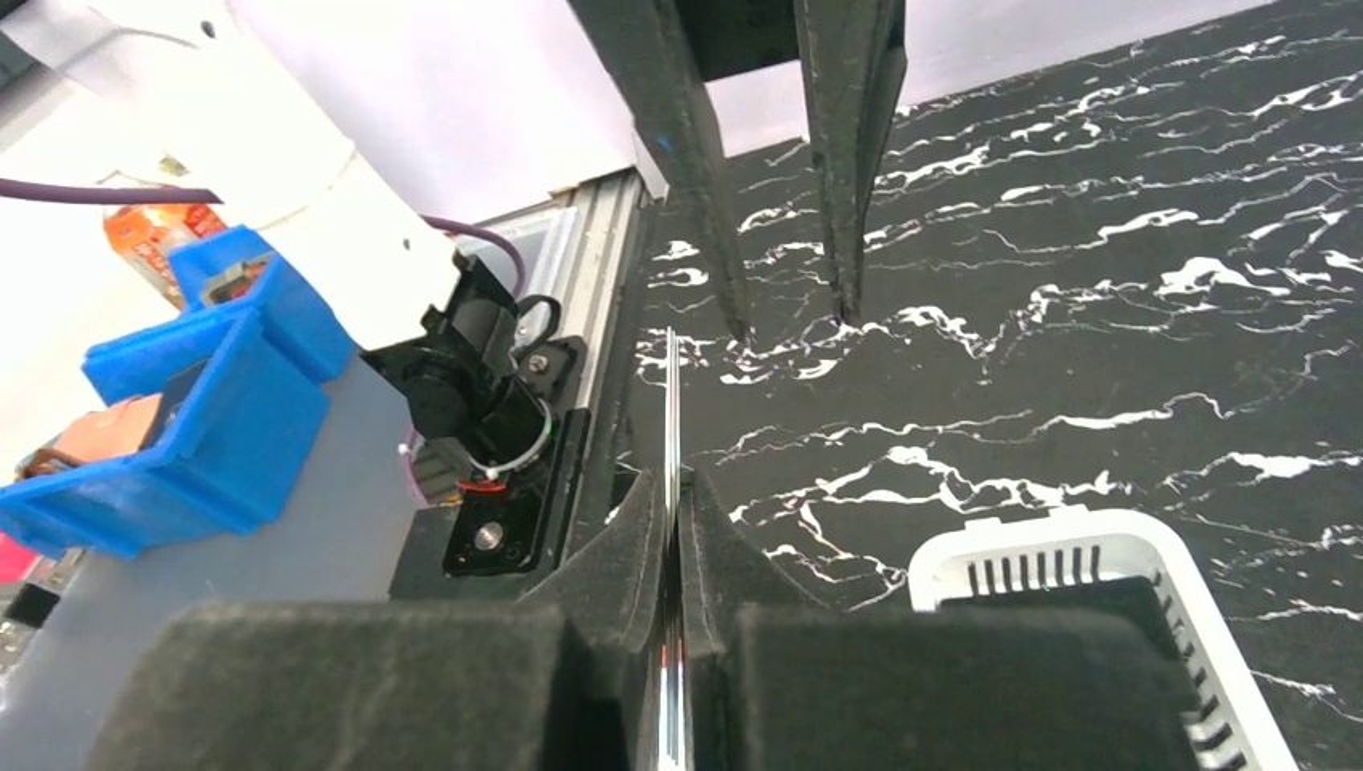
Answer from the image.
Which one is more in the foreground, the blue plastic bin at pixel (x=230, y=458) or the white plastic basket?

white plastic basket

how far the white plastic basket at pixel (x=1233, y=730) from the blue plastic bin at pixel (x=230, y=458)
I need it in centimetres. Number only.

62.5

